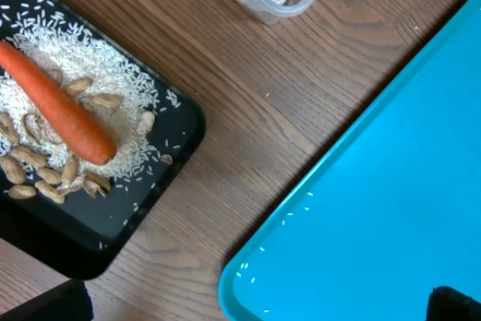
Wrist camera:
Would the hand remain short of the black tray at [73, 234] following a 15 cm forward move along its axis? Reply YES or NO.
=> YES
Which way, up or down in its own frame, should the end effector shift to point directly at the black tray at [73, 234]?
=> down
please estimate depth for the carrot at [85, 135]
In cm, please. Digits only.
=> 28
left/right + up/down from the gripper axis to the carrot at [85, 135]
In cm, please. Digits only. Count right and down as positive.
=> (-14, 2)
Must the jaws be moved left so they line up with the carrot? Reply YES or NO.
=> YES
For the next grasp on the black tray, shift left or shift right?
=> left
